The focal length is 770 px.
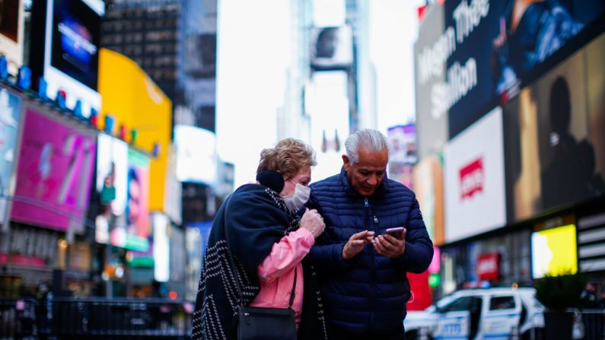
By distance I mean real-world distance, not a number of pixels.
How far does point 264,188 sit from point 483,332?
1221 cm

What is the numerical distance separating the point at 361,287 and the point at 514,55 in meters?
22.6

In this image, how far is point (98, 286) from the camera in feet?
154

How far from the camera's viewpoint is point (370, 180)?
397 cm

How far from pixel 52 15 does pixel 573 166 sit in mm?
22833

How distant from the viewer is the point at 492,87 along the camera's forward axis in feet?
90.7

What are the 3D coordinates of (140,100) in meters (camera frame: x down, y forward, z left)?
(-5.76, 63.53, 13.34)

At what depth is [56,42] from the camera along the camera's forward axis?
3359 centimetres

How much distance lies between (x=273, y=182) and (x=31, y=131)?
30.0 metres

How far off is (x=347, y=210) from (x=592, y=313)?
8190 mm

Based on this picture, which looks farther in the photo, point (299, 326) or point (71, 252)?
point (71, 252)

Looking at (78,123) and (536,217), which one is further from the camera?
(78,123)

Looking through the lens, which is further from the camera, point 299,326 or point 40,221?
point 40,221

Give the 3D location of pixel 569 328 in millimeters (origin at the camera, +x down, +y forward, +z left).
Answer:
(1979, 9609, -3324)

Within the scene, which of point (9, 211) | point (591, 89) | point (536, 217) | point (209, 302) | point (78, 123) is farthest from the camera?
point (78, 123)

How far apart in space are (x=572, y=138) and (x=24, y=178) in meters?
21.5

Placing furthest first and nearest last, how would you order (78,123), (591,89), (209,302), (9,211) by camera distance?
1. (78,123)
2. (9,211)
3. (591,89)
4. (209,302)

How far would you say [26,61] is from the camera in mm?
32281

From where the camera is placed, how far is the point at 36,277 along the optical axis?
36438 millimetres

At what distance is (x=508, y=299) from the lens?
1520 centimetres

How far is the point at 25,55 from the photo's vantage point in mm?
32750

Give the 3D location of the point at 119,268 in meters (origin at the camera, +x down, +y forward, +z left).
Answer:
(5.44, 42.78, 10.16)

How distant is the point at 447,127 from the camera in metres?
35.3
